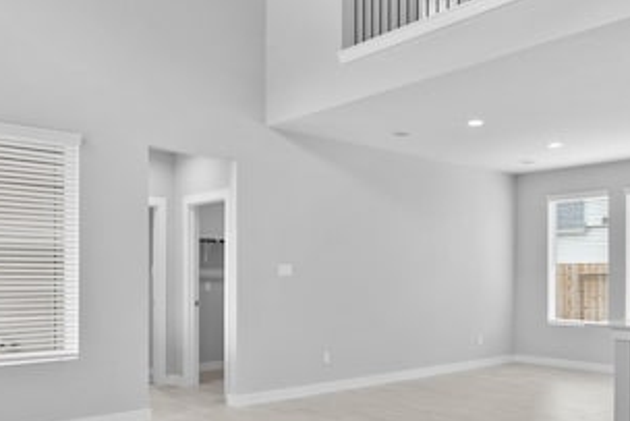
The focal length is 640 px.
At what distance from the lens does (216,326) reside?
851 cm

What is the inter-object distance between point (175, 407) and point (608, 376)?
16.3 ft

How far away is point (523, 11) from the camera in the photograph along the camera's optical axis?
157 inches

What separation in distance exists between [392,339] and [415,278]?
2.62ft

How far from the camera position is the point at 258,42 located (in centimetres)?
636

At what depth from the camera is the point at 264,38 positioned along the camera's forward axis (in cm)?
640

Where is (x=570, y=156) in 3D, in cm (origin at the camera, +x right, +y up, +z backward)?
(305, 63, -751)

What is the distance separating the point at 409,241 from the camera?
297 inches

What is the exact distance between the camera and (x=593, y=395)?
20.1 feet

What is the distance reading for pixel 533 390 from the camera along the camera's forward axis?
6436 mm

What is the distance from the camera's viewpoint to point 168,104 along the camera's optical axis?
5.75 metres

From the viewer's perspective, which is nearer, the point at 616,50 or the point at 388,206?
the point at 616,50

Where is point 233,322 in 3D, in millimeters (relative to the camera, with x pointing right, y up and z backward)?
(-743, -1057, -6004)

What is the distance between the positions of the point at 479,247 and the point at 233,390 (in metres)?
4.03

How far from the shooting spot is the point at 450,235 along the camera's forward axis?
8.02 m

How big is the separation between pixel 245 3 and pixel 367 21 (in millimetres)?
1153

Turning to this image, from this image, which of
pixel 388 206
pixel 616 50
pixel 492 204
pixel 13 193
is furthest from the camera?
pixel 492 204

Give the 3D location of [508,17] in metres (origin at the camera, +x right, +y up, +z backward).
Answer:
(1.23, 1.20, -4.09)

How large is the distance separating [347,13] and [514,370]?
4.78m

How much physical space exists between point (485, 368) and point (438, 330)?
0.97 meters

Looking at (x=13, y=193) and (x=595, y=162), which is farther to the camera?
(x=595, y=162)

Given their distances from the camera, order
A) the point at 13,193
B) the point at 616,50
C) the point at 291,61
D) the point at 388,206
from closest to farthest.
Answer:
the point at 616,50, the point at 13,193, the point at 291,61, the point at 388,206

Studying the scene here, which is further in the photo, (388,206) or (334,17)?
(388,206)
